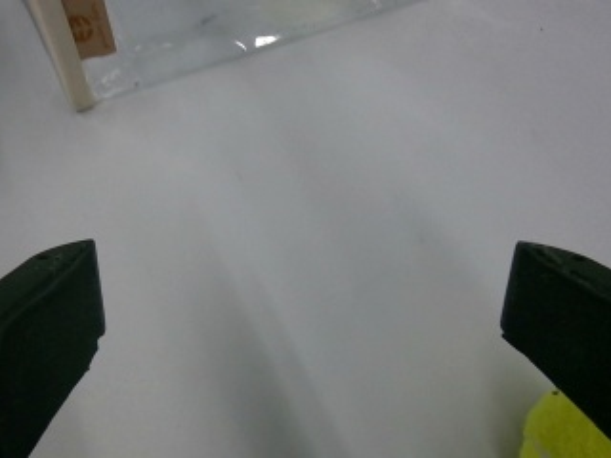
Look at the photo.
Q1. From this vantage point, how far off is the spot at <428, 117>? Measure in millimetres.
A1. about 231 mm

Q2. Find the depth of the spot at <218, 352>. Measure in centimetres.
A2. about 16.5 cm

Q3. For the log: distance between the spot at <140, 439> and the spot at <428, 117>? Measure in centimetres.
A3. about 20.5 cm

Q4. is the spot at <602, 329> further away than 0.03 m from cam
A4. yes

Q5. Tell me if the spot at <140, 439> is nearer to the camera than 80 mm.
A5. no

